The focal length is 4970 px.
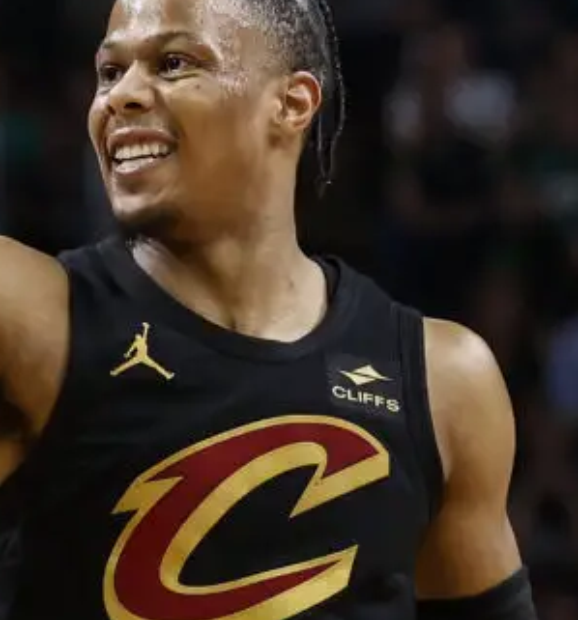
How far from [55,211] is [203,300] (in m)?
11.0

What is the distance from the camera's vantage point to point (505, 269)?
17.0 metres

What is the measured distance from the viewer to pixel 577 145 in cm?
1821

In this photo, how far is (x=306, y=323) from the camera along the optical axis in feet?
21.4

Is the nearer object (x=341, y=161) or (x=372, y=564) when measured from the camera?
(x=372, y=564)

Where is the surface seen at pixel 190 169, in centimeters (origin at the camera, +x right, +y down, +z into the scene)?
(-13, -18, 633)

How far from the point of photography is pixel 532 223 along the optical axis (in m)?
17.3

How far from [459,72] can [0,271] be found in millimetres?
12148

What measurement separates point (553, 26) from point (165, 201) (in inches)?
502

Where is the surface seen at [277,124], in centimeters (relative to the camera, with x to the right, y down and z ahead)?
(-2, -24, 655)

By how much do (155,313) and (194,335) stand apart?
0.06m

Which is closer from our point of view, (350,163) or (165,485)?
(165,485)

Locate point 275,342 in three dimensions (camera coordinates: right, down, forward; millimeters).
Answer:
(-17, 42, 6363)

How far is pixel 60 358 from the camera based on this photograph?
20.0ft

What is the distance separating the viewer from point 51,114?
1797cm

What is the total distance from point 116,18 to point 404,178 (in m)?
11.1

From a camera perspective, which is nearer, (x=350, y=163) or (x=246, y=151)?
(x=246, y=151)

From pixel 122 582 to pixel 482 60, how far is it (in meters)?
12.8

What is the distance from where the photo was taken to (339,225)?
59.5 feet

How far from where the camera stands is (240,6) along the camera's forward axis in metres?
6.46

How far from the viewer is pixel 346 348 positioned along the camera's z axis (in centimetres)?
644
